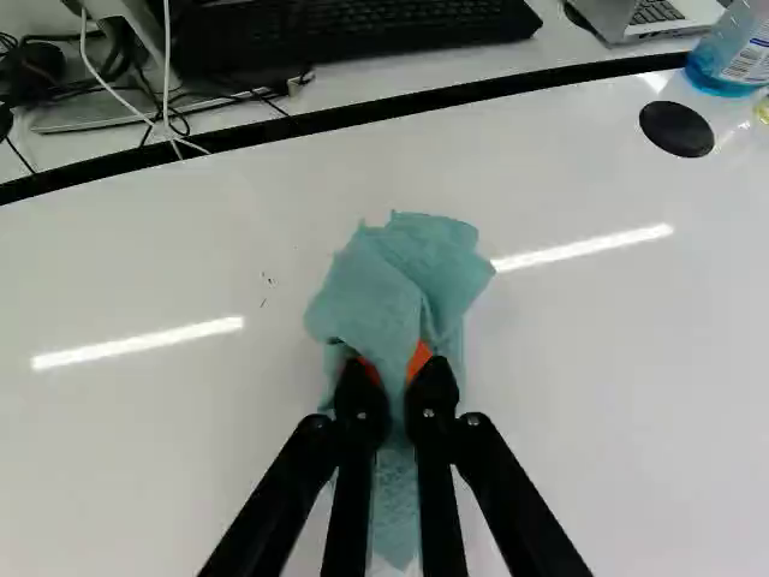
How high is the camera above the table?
approximately 24.5 cm
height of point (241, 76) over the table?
approximately 1.7 cm
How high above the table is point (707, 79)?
approximately 1.7 cm
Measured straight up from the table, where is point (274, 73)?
approximately 1.7 cm
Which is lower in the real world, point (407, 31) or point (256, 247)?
point (256, 247)
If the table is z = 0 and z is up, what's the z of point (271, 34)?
approximately 3.8 cm
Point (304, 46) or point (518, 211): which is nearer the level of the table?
point (518, 211)
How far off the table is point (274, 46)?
approximately 3.6 cm
